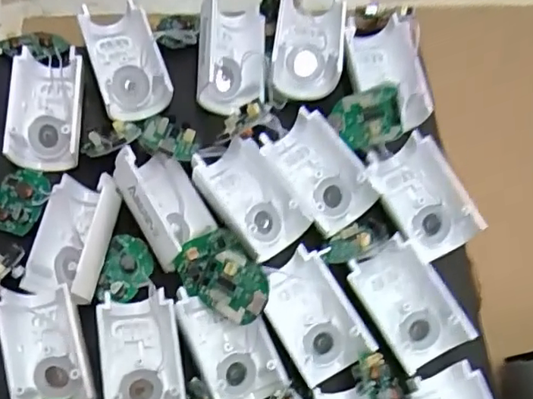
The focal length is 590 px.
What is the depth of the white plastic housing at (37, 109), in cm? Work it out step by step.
Opposite edges: (74, 51), (61, 172)
Real size ≈ 6.1 cm
Size in the image = √((74 - 61)² + (172 - 51)²) = 122 px
Distance = focal length · real size / size in the image = 590 · 6.1 / 122 = 29.5 cm
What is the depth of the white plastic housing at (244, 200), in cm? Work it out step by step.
Opposite edges: (195, 155), (272, 259)
Real size ≈ 6.3 cm
Size in the image = √((272 - 195)² + (259 - 155)²) = 129 px
Distance = focal length · real size / size in the image = 590 · 6.3 / 129 = 28.8 cm
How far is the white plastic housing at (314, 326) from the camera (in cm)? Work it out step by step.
Opposite edges: (280, 268), (346, 369)
Real size ≈ 5.6 cm
Size in the image = √((346 - 280)² + (369 - 268)²) = 121 px
Distance = focal length · real size / size in the image = 590 · 5.6 / 121 = 27.3 cm
